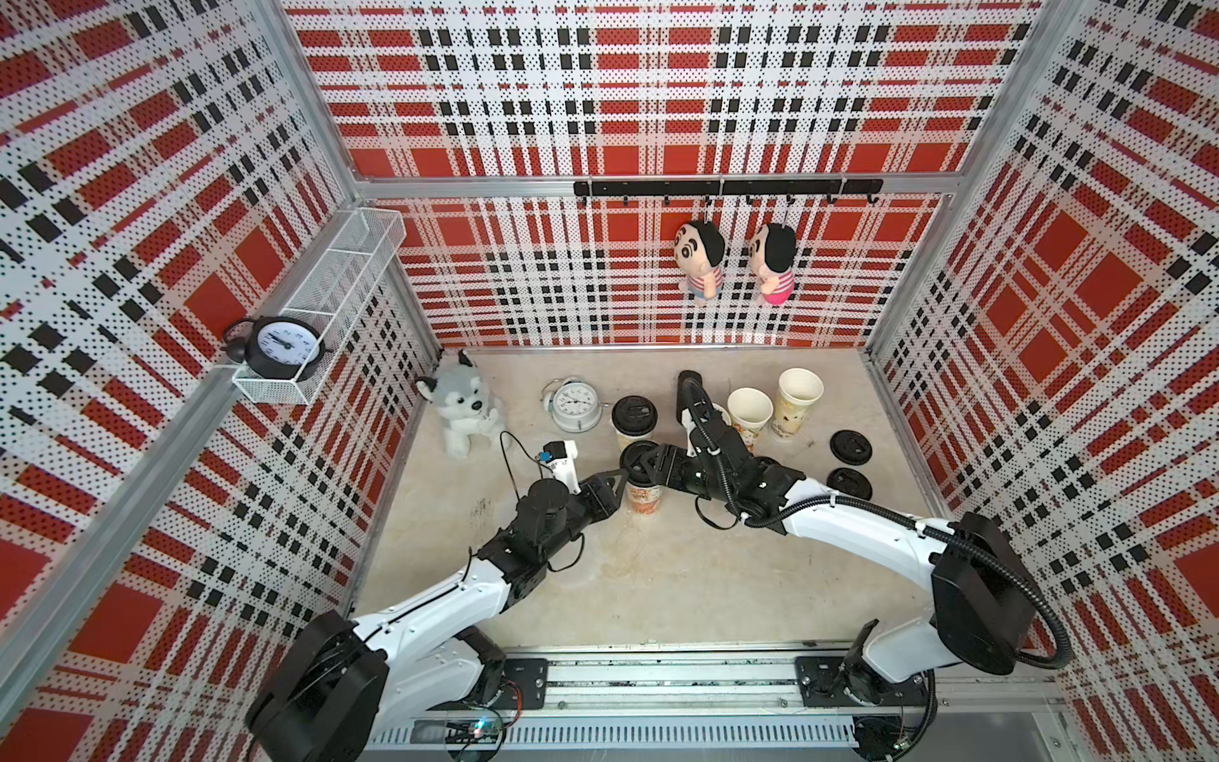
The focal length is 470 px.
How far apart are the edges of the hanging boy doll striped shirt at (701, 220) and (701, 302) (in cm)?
16.7
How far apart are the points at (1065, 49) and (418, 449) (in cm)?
138.4
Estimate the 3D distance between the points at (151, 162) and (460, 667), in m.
0.719
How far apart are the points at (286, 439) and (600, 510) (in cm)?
52.5
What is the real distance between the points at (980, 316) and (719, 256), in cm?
52.0
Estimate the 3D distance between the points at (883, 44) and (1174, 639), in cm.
93.2
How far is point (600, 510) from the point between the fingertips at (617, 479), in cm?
10.9
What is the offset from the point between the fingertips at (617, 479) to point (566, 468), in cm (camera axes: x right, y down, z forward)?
-7.7, -3.5, -8.9
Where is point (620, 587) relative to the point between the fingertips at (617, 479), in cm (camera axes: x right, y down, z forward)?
0.5, 20.4, 2.9
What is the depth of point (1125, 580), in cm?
64.1
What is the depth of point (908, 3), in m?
0.715
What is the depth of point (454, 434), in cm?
98.7
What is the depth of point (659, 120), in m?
0.841
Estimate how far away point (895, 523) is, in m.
0.491
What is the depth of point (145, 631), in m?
0.536
